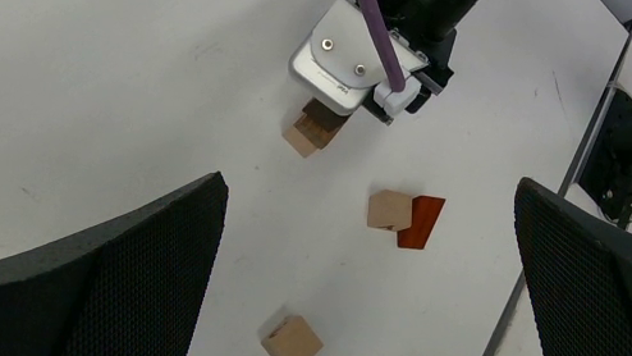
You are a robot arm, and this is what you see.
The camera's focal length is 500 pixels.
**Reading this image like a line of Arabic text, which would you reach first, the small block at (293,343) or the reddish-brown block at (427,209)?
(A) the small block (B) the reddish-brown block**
B

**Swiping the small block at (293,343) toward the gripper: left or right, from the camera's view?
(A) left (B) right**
B

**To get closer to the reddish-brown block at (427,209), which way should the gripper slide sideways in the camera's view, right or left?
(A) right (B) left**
A

